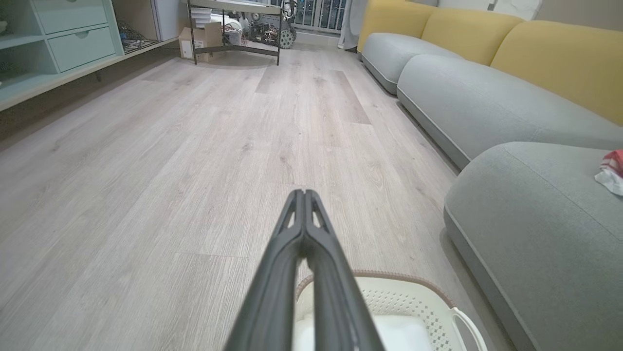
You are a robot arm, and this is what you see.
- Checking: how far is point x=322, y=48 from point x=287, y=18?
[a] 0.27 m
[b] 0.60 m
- b
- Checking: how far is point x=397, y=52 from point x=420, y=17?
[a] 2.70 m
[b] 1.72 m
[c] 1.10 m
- c
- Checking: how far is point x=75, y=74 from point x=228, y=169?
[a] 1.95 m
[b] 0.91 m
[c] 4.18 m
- b
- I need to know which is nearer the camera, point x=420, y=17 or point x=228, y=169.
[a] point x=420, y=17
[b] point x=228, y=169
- b
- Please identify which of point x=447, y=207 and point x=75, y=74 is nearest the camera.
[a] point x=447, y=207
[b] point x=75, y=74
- a
